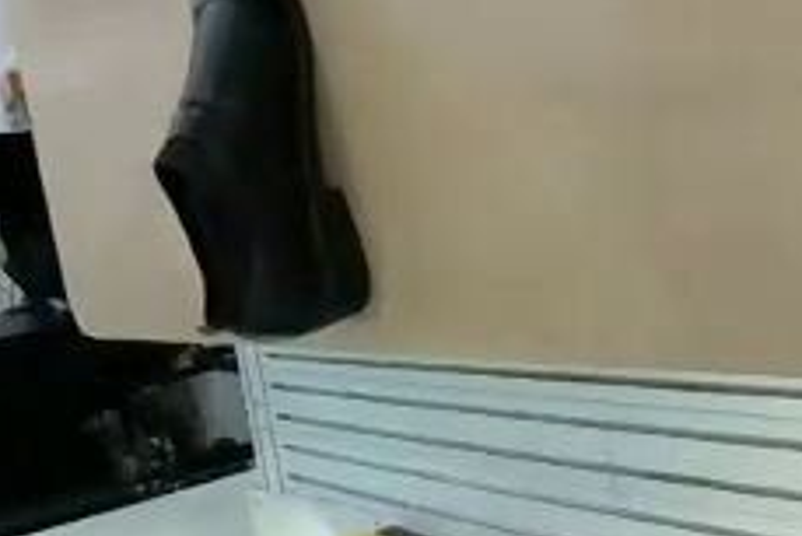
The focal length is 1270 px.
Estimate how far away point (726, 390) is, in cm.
70.2
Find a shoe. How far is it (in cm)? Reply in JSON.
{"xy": [243, 162], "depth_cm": 73.3}
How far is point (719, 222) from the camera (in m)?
0.51
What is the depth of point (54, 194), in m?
1.20
